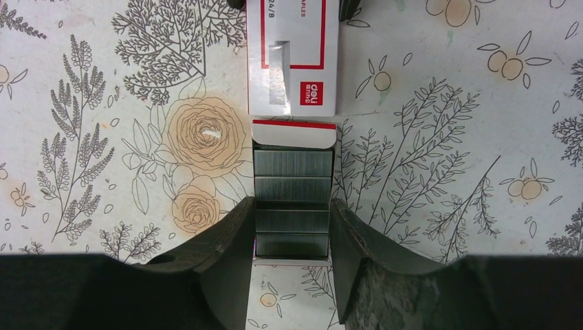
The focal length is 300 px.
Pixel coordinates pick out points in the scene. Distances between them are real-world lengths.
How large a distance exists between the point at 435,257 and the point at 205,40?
0.523 feet

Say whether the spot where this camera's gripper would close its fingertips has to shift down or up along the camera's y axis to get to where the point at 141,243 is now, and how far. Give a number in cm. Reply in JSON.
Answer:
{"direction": "down", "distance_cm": 2.3}

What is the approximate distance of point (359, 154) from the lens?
0.146 meters

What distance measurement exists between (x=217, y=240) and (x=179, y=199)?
76 millimetres

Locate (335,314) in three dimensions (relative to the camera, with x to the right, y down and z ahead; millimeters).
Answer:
(23, 84, 170)

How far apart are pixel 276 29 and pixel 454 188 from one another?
0.373 feet

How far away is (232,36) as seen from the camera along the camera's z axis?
0.135 m

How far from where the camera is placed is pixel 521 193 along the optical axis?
0.148 meters

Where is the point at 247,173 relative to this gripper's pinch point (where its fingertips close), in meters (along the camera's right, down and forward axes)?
(-0.023, -0.016, 0.002)

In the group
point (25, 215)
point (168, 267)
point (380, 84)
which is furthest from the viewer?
point (25, 215)

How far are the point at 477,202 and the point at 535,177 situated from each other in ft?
0.098

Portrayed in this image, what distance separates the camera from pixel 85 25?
13.6 centimetres

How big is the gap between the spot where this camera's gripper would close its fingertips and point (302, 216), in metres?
0.008

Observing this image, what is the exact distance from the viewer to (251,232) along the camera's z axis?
0.124 m

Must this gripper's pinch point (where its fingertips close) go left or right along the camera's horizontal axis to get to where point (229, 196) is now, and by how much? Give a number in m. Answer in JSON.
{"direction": "left", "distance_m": 0.033}

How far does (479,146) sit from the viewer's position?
143 mm

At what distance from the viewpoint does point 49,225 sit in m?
0.163

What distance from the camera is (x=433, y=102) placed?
0.139 metres

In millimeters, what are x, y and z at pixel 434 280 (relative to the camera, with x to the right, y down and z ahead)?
(19, 16, 41)

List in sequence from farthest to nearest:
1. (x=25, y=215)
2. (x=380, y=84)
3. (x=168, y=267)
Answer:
(x=25, y=215), (x=380, y=84), (x=168, y=267)

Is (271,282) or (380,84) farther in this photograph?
(271,282)

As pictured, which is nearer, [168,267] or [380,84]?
[168,267]

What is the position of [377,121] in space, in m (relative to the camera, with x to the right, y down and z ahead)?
(0.040, -0.022, 0.142)

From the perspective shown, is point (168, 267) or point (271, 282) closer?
point (168, 267)

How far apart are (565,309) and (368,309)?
4.0cm

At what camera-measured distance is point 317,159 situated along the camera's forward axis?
0.137m
